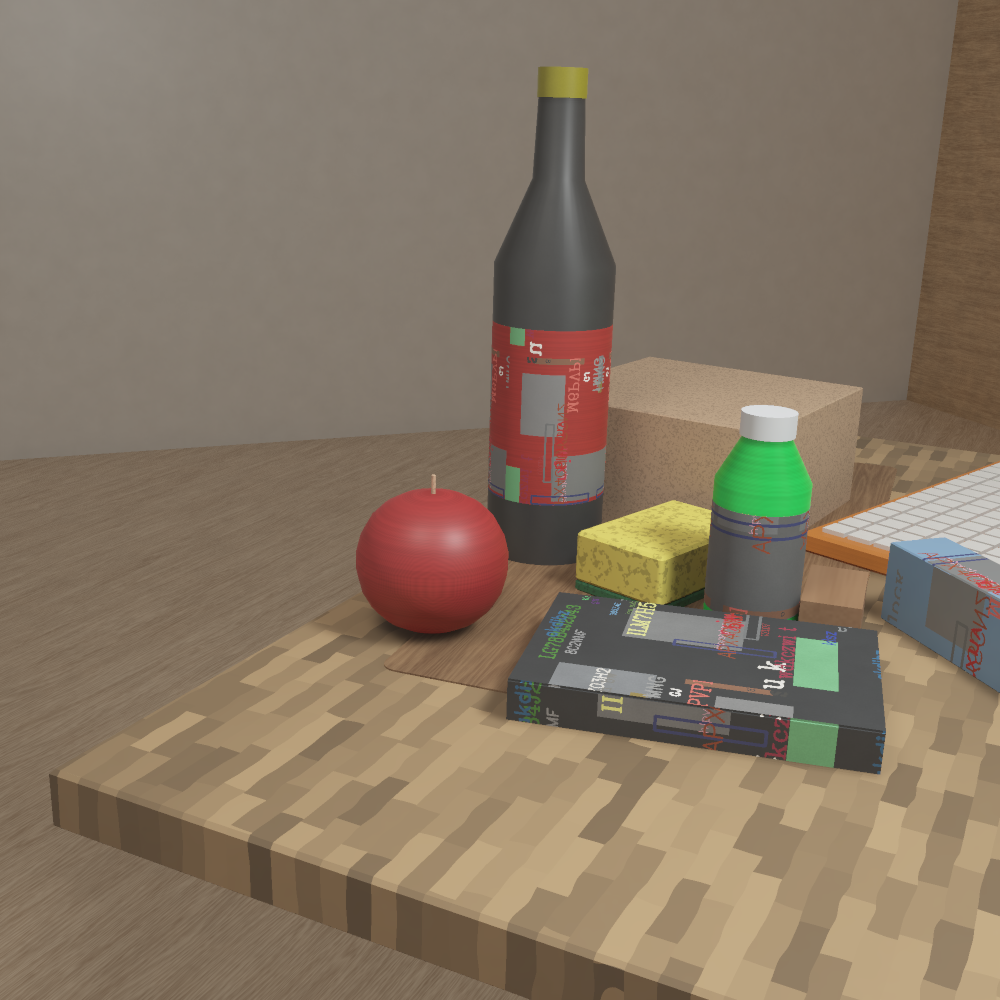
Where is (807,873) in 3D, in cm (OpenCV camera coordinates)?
(11.8, 14.3, 47.0)

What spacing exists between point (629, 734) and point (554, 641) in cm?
7.1

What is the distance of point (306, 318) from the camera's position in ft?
13.246

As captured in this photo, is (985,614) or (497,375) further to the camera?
(497,375)

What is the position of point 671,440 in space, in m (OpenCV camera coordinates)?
(0.113, -0.039, 0.808)

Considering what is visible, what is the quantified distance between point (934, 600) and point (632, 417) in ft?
0.783

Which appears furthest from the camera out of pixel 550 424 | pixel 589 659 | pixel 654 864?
pixel 550 424

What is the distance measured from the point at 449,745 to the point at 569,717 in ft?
0.191

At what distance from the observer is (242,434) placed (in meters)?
4.070

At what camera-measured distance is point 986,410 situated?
4.649 m

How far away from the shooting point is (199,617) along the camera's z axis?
8.791 ft

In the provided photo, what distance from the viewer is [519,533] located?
781 mm

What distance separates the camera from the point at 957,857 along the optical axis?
19.02 inches

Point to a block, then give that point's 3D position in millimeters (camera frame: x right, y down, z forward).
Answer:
(834, 596), at (183, 53, 673)

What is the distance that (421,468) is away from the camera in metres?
3.863

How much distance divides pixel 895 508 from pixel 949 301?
167.57 inches

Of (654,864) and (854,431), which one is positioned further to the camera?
(854,431)

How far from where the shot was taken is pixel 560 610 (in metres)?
0.657
